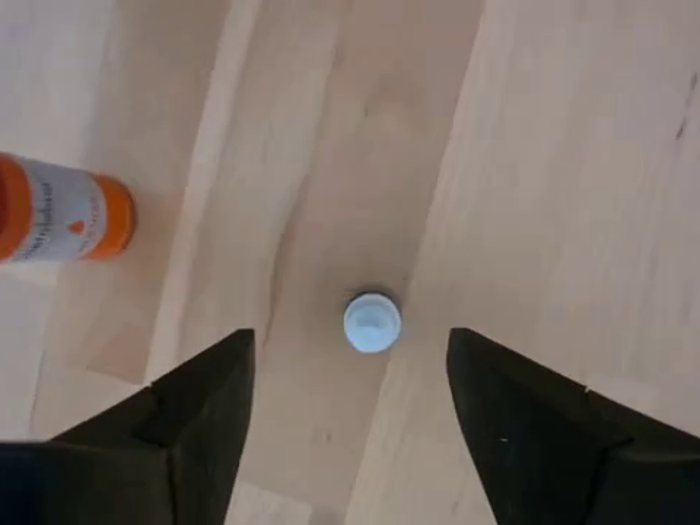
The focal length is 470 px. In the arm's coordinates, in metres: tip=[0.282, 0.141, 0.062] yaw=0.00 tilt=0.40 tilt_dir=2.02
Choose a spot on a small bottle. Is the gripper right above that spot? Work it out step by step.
Small bottle: at (374, 321)
Where the gripper would land: (370, 324)
Gap right in the image ~ 0.002 m
Gap up in the image ~ 0.001 m
Image right, in the arm's axes = (cos(yaw), sin(yaw)) = (cos(0.00), sin(0.00)) = (1.000, 0.000)
Image up, in the arm's axes = (-sin(yaw), cos(yaw)) = (0.000, 1.000)
Move = gap right * image right + gap up * image up = 0.002 * (1.000, 0.000) + 0.001 * (0.000, 1.000) = (0.002, 0.001) m
New position = tip + move = (0.282, 0.141) + (0.002, 0.001) = (0.284, 0.142) m
Length of the move = sqrt(0.002**2 + 0.001**2) = 0.002 m
Lined up (within 0.02 m)? 0.002 < 0.02, so yes
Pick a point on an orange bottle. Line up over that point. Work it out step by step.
Orange bottle: at (3, 212)
Where the gripper would land: (370, 324)
Gap right in the image ~ -0.102 m
Gap up in the image ~ 0.035 m
Image right, in the arm's axes = (cos(yaw), sin(yaw)) = (cos(0.00), sin(0.00)) = (1.000, 0.000)
Image up, in the arm's axes = (-sin(yaw), cos(yaw)) = (0.000, 1.000)
Move = gap right * image right + gap up * image up = -0.102 * (1.000, 0.000) + 0.035 * (0.000, 1.000) = (-0.102, 0.035) m
New position = tip + move = (0.282, 0.141) + (-0.102, 0.035) = (0.180, 0.176) m
Length of the move = sqrt((-0.102)**2 + 0.035**2) = 0.108 m
Lined up to begin with (within 0.02 m)? 0.108 >= 0.02, so no
